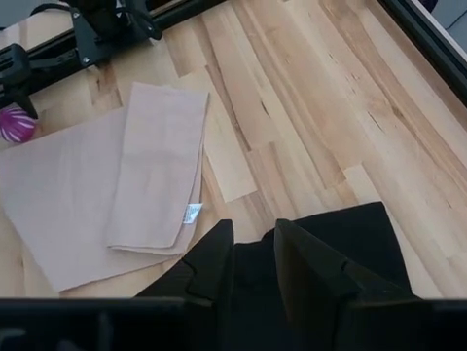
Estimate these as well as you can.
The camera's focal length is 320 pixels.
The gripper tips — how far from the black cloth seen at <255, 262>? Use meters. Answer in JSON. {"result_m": 0.222}
